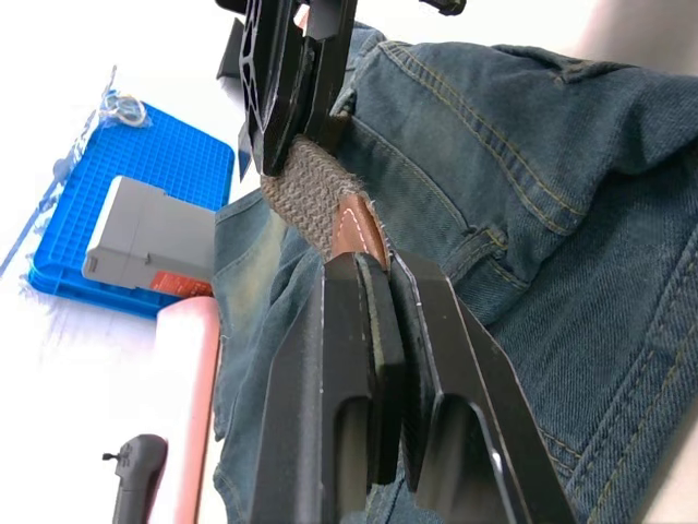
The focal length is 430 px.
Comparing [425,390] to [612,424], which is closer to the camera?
[425,390]

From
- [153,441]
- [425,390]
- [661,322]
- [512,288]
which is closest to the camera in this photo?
[425,390]

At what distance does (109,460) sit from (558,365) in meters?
0.540

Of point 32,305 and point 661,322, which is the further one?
point 32,305

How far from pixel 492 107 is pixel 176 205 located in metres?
0.453

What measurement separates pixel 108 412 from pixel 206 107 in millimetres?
592

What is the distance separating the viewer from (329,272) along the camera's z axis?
0.243ft

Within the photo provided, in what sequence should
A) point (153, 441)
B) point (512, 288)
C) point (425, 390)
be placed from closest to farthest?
point (425, 390) < point (512, 288) < point (153, 441)

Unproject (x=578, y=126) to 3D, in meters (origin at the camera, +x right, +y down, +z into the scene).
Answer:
(0.083, -0.048, 0.152)

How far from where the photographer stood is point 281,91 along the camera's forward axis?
13.9 cm

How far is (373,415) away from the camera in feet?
0.200

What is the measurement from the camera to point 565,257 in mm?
154

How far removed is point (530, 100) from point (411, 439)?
0.156 m

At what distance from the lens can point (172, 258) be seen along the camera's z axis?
0.502m

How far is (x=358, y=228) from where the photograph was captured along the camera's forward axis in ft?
0.326

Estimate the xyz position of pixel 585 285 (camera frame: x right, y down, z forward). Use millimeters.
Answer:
(82, 8, 145)

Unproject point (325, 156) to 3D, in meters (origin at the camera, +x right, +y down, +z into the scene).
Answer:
(-0.007, -0.036, 0.147)

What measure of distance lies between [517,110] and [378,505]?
0.185 m

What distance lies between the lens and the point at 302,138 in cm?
15.7

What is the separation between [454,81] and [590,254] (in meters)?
0.109

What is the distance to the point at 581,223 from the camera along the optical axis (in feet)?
0.502

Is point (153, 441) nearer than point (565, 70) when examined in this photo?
No

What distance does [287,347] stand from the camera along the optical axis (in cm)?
6.5
